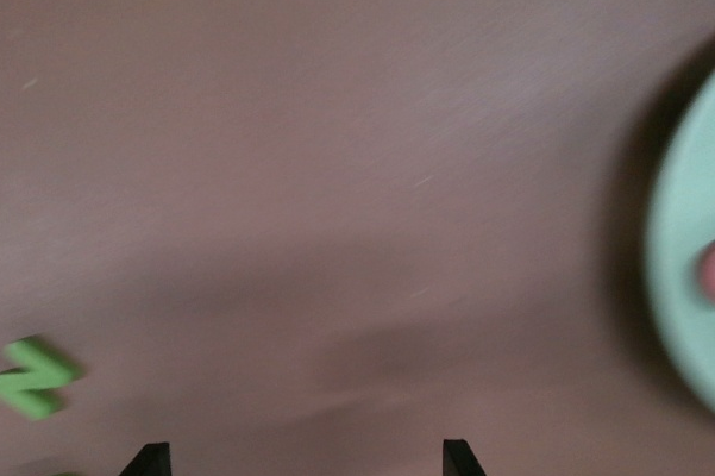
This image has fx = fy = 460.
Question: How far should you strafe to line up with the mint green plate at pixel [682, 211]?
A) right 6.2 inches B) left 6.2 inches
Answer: A)

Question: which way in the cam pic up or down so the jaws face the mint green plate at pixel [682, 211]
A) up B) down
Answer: A)

